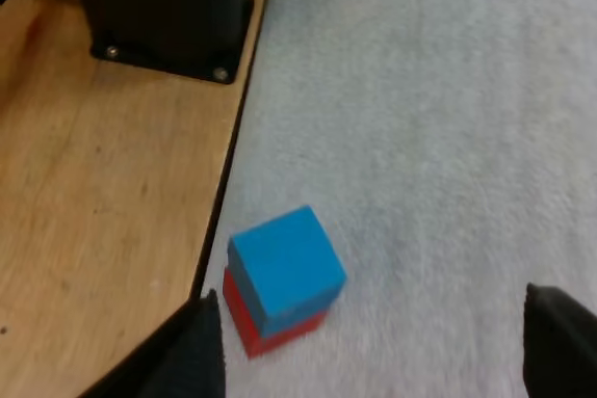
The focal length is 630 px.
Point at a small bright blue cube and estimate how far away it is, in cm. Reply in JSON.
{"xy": [287, 272], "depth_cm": 26.6}
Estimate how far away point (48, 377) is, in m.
0.309
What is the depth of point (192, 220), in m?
0.361
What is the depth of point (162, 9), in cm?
36.4
